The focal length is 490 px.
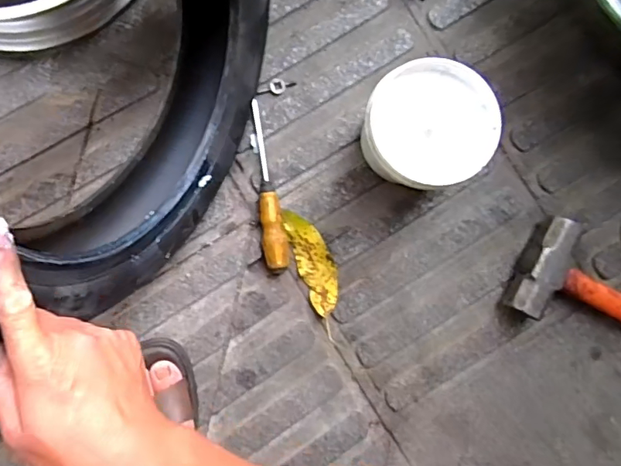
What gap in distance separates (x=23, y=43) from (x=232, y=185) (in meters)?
0.299

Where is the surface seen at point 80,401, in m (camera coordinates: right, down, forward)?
(-0.133, 0.095, 0.288)

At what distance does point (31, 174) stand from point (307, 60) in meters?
0.353

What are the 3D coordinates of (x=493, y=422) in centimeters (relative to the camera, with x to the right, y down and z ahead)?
(21.2, 21.7, 63.7)

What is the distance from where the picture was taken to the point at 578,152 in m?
0.617

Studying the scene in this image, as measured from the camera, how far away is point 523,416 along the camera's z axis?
2.088ft

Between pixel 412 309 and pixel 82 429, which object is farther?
pixel 412 309

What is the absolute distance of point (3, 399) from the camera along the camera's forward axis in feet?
0.957

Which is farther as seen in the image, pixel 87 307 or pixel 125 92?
pixel 125 92

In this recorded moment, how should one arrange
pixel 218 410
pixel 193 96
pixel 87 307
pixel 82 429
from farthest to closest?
pixel 218 410
pixel 193 96
pixel 87 307
pixel 82 429

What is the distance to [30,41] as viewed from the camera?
537 millimetres

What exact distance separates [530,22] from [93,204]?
0.554 metres

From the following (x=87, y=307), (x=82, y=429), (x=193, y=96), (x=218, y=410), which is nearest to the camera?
(x=82, y=429)

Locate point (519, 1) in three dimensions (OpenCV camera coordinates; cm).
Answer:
(25.6, -28.8, 60.1)

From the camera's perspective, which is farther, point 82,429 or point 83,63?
point 83,63

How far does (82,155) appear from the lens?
55.6 cm

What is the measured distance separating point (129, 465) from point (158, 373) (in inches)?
9.93

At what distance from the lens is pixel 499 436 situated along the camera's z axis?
25.15 inches

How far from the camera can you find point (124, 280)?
43.6 centimetres

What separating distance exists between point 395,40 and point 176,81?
0.276 m

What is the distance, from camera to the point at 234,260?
58.6 cm

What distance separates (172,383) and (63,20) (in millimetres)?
427

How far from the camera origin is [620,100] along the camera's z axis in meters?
0.609
